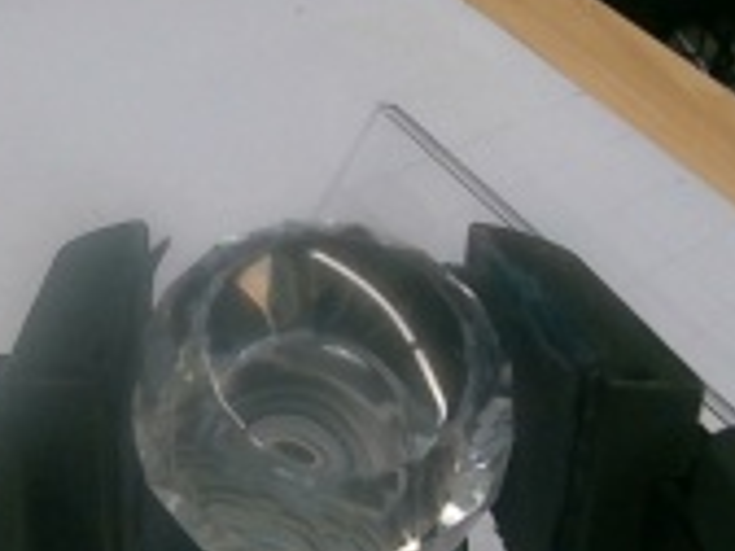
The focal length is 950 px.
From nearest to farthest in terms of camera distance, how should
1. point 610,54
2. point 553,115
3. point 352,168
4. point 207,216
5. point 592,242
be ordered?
1. point 352,168
2. point 207,216
3. point 592,242
4. point 553,115
5. point 610,54

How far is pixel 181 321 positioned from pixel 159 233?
265mm

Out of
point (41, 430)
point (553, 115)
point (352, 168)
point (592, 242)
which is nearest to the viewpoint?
point (41, 430)

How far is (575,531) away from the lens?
8.3cm

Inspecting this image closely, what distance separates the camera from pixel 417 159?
26.6 cm

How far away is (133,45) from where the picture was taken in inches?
16.31

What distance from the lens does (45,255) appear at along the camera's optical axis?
0.326 metres

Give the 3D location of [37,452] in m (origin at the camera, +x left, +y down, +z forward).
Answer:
(0.026, 0.014, 0.073)

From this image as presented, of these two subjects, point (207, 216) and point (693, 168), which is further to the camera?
point (693, 168)

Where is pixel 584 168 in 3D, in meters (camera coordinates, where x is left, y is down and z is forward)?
(-0.090, -0.046, 0.420)

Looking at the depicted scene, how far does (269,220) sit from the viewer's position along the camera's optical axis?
14.21 inches

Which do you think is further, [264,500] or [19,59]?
[19,59]

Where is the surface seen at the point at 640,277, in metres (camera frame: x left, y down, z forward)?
(-0.102, 0.001, 0.382)

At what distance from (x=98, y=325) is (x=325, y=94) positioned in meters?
0.348

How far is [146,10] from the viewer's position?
0.434 meters

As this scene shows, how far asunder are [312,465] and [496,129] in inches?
13.97

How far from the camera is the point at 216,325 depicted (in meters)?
0.088

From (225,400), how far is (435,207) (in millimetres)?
184

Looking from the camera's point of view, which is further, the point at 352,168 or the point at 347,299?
the point at 352,168

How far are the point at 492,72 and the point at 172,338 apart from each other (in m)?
0.386

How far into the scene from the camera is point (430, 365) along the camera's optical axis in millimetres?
89

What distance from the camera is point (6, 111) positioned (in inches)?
14.60
